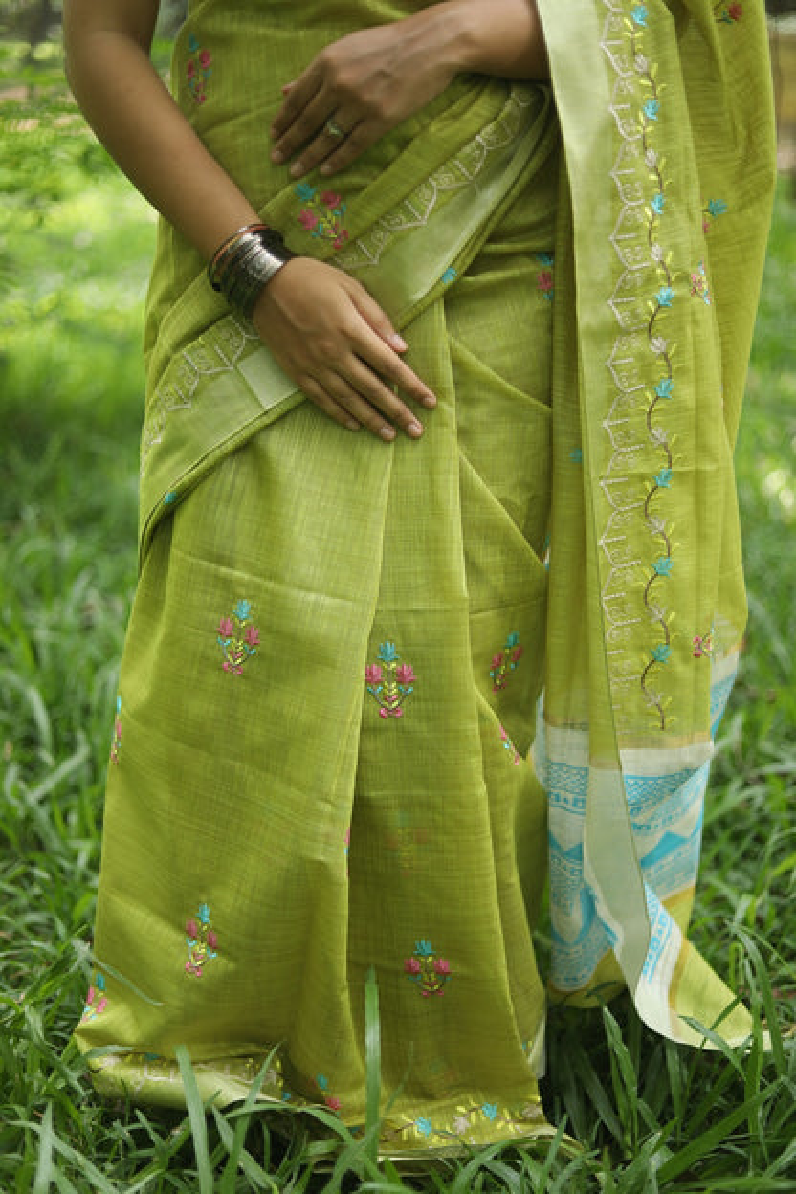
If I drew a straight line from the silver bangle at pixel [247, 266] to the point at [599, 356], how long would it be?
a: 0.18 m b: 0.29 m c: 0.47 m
b
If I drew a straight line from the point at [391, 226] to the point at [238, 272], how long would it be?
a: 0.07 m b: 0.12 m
b
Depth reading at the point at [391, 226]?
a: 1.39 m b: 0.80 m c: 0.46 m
a
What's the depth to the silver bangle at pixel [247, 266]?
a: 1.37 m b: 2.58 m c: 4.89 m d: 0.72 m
a
